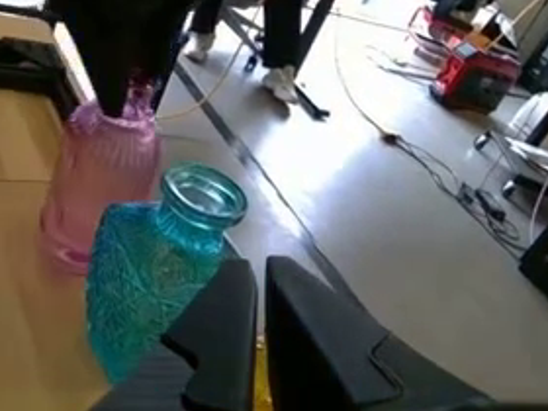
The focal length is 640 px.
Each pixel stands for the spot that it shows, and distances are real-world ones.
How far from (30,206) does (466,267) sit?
2415 mm

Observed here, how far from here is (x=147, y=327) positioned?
1.073 feet

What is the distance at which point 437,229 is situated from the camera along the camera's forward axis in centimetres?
282.5

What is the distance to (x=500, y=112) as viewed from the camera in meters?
4.624

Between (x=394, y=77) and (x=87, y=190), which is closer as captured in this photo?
(x=87, y=190)

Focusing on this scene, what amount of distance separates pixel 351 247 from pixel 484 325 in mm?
530

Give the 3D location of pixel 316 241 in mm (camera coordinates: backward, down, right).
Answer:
(-2333, 129, 144)

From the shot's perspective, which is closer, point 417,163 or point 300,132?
point 300,132

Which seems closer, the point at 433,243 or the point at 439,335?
the point at 439,335

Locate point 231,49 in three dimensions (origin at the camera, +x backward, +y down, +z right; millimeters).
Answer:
(-3500, -864, -239)

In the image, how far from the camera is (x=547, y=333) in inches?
98.81

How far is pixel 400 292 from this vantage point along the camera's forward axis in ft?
7.549

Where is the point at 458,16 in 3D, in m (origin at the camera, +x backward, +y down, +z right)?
(-4.852, -1.408, 1.359)

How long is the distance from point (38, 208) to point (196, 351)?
407 millimetres

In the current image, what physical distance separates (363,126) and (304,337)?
3436 mm

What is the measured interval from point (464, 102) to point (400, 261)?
233.0 centimetres

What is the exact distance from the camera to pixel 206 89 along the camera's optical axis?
301.8 centimetres

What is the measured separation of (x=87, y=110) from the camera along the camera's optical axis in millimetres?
368

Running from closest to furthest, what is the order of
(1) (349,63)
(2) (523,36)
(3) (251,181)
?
(3) (251,181) < (1) (349,63) < (2) (523,36)

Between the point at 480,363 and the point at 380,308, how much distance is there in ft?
1.183

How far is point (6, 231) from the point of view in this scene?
0.413 meters

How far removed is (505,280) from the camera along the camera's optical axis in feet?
8.885

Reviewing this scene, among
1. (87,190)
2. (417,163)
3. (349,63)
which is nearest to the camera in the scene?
(87,190)
